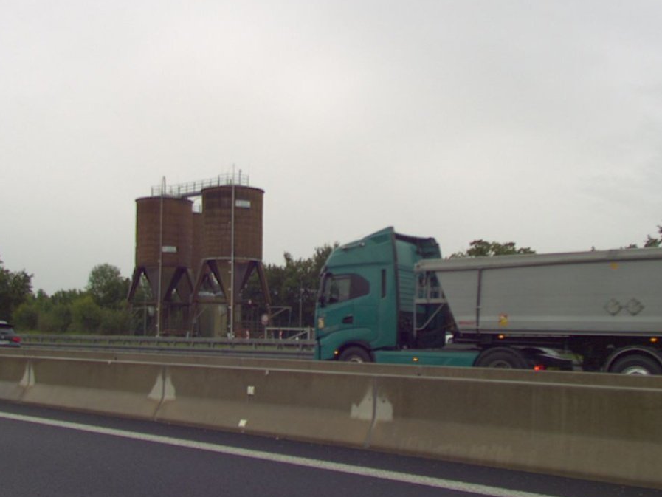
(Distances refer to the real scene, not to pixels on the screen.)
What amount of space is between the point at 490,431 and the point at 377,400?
1.32 metres

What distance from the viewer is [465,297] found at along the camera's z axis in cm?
1730

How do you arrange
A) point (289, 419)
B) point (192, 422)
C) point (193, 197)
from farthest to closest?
point (193, 197)
point (192, 422)
point (289, 419)

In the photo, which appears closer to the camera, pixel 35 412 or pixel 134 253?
pixel 35 412

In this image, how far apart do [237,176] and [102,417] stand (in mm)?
63249

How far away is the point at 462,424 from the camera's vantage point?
24.9ft

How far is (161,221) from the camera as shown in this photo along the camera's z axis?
253 feet

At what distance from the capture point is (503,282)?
669 inches

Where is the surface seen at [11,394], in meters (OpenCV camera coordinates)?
(-5.60, 2.47, 12.24)

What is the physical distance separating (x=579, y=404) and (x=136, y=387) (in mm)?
6225

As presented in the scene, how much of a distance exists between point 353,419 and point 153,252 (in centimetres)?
7115

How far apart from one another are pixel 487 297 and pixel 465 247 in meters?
2.20

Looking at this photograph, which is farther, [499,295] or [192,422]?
[499,295]

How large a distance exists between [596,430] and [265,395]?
12.7 feet

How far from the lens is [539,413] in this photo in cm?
721

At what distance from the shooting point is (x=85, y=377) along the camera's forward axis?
1122 cm

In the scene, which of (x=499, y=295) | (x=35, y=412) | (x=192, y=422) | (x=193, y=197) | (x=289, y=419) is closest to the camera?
(x=289, y=419)

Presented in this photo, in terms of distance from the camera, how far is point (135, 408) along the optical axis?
10.3 m

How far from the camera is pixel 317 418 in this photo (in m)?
8.56

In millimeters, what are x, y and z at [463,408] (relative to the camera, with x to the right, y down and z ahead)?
(1325, 1588, 7598)

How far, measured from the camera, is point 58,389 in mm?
11641

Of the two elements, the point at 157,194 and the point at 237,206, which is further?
the point at 157,194

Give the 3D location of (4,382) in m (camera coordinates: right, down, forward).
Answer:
(-5.87, 2.32, 12.55)
